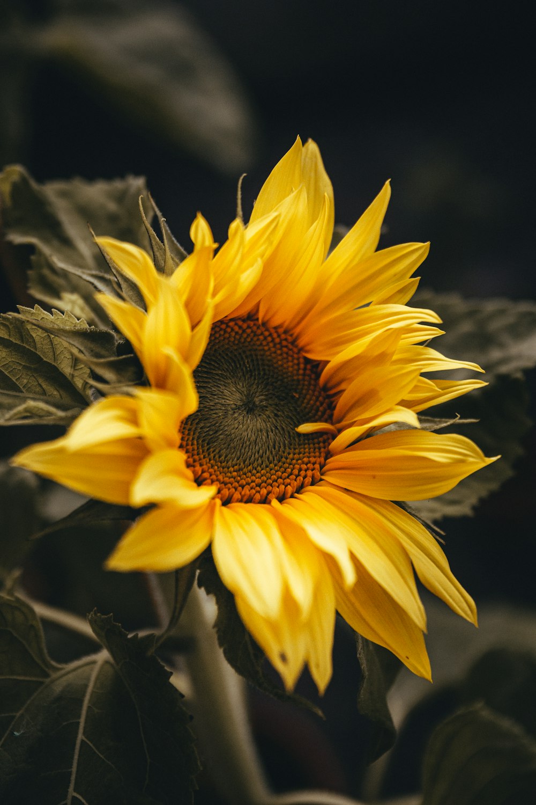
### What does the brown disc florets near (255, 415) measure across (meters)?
0.048

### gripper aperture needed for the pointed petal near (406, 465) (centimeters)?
1.9

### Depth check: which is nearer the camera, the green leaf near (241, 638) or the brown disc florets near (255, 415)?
green leaf

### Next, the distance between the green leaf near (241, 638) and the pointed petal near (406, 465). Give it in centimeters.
6.7

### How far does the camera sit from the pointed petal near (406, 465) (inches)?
12.3

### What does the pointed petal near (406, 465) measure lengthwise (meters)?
0.050

